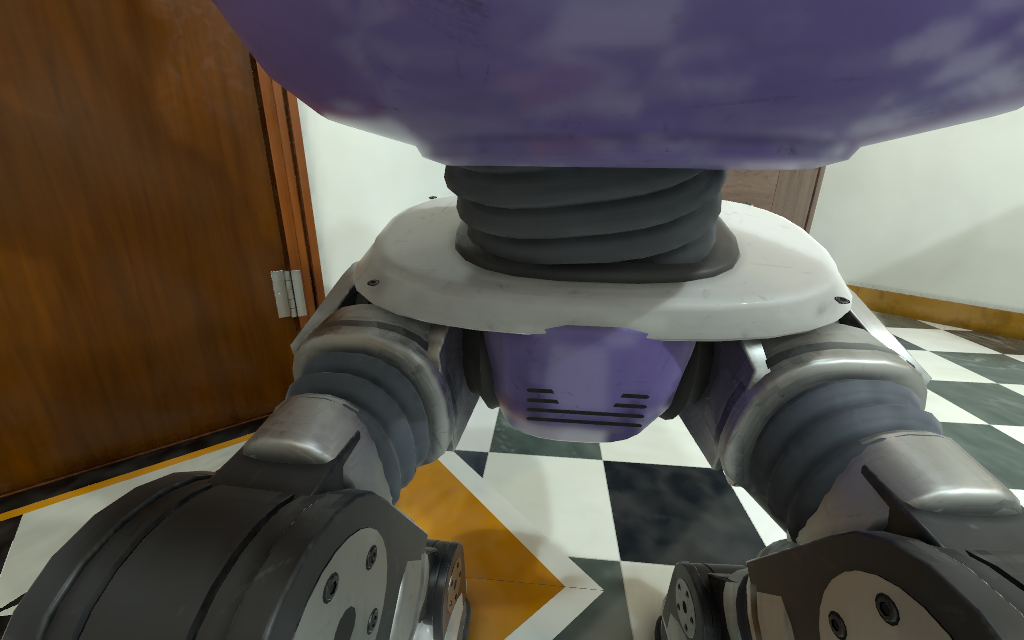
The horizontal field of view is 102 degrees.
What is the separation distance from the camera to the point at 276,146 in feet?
2.566

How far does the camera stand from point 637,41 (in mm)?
92

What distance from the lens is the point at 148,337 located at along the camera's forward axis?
747mm

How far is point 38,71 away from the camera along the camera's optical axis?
0.590 metres

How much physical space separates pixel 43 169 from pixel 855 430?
1.019m

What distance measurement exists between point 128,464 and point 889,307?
2.426 metres

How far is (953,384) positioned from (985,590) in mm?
1379

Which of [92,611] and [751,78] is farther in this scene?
[92,611]

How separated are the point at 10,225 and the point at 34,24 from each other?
0.285 metres

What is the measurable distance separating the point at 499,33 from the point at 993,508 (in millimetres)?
302

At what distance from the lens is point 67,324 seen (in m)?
0.676

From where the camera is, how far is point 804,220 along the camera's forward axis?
161.5 centimetres

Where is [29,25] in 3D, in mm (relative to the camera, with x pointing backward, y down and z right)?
(-574, -410, -671)

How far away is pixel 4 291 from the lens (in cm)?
62.4

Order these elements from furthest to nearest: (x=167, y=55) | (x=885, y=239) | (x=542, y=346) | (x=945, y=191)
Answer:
(x=885, y=239) → (x=945, y=191) → (x=167, y=55) → (x=542, y=346)

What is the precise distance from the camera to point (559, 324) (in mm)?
276

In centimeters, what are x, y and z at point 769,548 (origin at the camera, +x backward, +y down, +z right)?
(-29.5, 16.3, 18.4)

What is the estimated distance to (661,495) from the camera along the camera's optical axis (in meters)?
0.706

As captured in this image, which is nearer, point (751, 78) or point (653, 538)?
point (751, 78)

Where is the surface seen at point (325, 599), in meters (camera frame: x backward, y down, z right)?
(-0.182, 0.123, -0.082)

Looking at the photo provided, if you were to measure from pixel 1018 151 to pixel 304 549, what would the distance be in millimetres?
2196

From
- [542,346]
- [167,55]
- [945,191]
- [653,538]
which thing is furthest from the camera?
[945,191]

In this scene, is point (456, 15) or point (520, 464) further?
point (520, 464)
